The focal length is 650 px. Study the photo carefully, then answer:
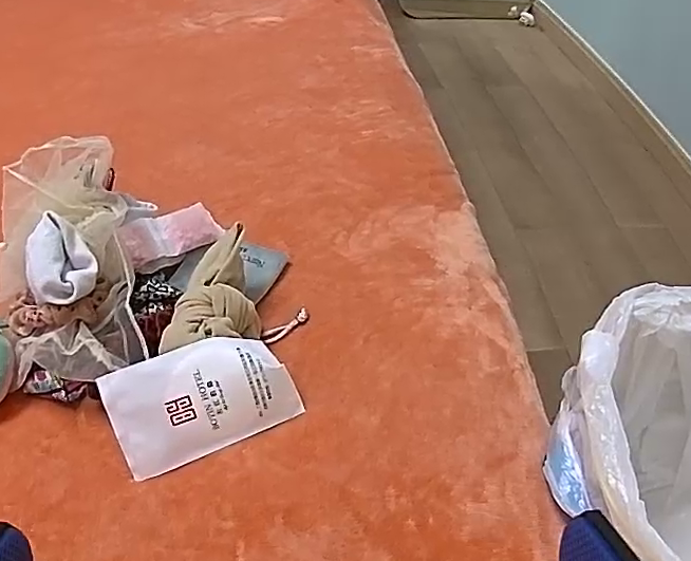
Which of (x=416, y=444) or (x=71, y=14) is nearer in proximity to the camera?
(x=416, y=444)

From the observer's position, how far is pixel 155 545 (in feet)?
1.083

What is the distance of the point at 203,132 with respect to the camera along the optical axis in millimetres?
637

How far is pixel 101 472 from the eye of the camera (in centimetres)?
36.4

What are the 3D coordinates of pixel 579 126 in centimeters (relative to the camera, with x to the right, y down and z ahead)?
(61.2, -40.6, 159.2)

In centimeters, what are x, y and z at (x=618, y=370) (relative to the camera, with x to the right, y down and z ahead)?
(19.1, 5.9, 42.3)

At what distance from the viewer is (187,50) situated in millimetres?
788

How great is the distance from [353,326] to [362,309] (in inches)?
0.76

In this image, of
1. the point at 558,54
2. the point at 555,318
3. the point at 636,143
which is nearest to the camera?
the point at 555,318

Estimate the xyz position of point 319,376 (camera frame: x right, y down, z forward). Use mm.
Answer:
(-16, 62, 417)

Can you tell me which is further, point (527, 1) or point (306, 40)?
point (527, 1)

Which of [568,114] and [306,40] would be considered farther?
[568,114]

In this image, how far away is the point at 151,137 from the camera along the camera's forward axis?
0.636 m

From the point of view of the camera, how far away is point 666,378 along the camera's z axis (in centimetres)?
45.5

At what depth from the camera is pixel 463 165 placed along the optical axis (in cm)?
144.4

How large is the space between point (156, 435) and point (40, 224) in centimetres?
16.1

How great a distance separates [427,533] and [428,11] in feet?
6.816

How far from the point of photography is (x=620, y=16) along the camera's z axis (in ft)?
5.199

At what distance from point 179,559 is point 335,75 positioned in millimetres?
561

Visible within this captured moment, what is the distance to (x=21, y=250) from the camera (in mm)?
415

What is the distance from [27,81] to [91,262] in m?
0.505

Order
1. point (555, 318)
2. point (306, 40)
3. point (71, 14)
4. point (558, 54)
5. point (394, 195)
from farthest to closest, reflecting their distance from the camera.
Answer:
point (558, 54) → point (555, 318) → point (71, 14) → point (306, 40) → point (394, 195)

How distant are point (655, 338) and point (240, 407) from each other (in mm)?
285
